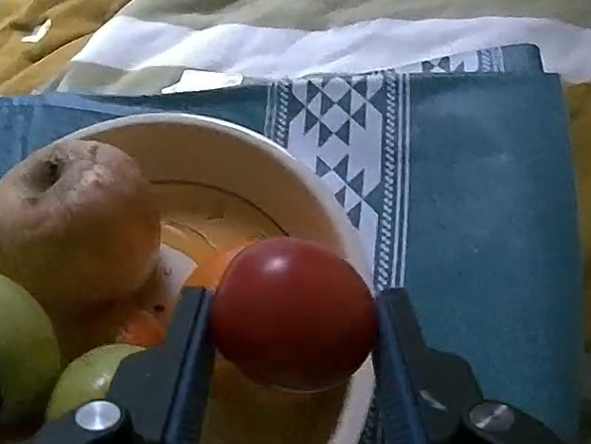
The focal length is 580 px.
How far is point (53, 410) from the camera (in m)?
0.148
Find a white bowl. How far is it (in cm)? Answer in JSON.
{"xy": [194, 158], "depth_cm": 25.5}
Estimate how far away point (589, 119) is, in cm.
44.7
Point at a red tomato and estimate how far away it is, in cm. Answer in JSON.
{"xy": [295, 317], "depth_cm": 10.8}
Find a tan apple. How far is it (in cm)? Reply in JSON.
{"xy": [68, 223], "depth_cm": 19.1}
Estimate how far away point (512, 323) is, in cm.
19.8
